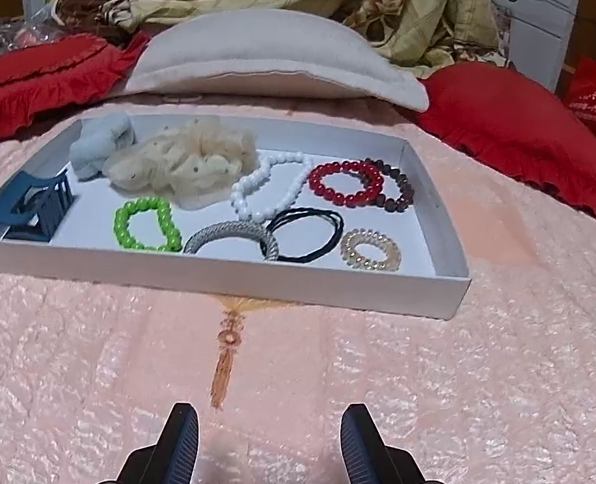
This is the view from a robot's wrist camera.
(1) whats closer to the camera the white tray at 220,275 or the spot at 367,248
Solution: The white tray at 220,275, I think.
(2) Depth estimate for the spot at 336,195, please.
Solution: The camera is 31.8 centimetres from the spot at 336,195.
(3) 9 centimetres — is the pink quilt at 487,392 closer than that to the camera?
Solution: No.
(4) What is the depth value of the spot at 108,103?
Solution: Maybe 45.7 centimetres.
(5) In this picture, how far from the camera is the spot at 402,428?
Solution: Close to 17.4 centimetres.
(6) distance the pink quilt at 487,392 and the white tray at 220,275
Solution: roughly 16.5 centimetres
